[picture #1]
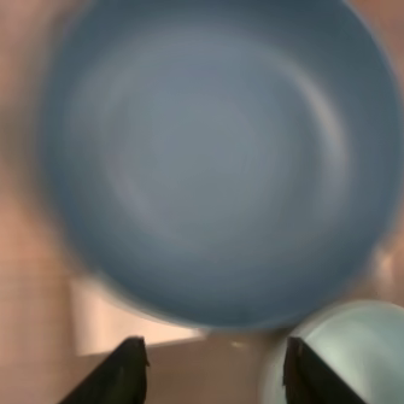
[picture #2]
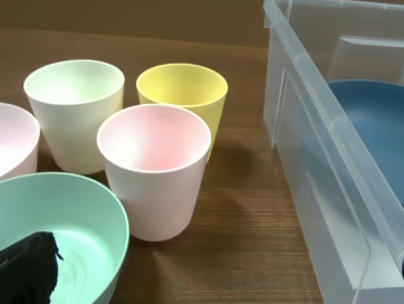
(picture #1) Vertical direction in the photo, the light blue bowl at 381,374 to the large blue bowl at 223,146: up.
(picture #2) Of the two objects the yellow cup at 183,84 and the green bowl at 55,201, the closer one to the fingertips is the green bowl.
